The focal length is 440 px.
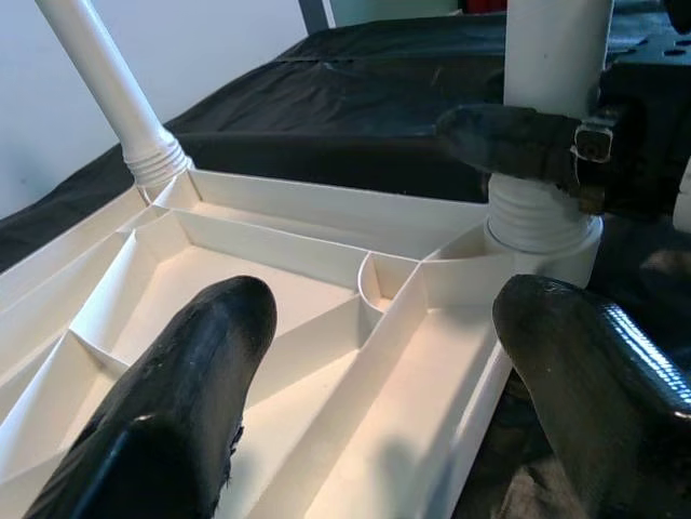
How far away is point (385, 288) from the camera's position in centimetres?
23.5

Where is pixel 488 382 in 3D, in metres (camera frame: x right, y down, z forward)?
(0.052, 0.046, 0.165)

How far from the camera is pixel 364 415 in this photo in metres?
0.186

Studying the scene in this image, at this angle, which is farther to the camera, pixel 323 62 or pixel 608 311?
pixel 323 62

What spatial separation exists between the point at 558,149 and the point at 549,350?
3.76 inches

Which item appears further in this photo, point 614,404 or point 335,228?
point 335,228

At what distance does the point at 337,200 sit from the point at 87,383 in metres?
0.180

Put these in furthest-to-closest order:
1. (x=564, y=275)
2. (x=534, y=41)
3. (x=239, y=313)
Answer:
(x=564, y=275), (x=534, y=41), (x=239, y=313)

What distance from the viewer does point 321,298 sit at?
0.827 feet

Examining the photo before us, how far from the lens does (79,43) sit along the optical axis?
0.302 meters

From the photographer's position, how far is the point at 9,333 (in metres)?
0.265

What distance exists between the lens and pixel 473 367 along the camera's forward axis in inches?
7.45

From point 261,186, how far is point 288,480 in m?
0.221

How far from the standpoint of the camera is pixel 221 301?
0.277 feet

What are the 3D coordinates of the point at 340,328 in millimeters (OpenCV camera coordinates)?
(-4, 33, 212)

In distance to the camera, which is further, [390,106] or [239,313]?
[390,106]

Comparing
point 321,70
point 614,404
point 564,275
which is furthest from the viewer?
point 321,70

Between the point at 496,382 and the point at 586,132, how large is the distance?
9.7 centimetres

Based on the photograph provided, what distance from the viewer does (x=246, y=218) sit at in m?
0.349

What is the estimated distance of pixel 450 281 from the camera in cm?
21.2

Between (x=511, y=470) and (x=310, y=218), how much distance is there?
0.672ft

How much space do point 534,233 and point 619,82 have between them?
2.84 inches

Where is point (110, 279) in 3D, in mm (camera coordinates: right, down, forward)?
(-157, 13, 286)
